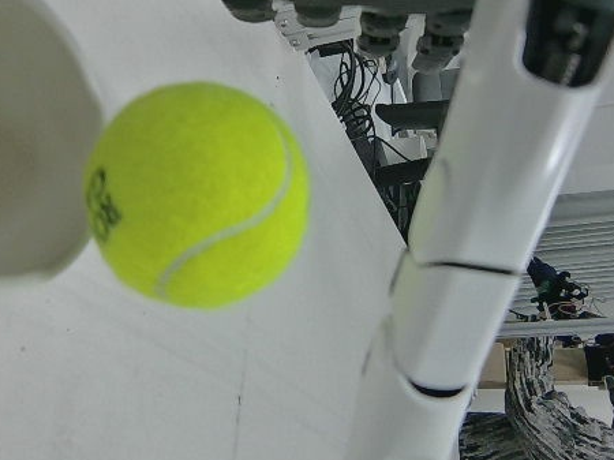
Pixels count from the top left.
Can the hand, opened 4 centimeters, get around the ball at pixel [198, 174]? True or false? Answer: false
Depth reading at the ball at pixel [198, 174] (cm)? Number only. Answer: 15.1
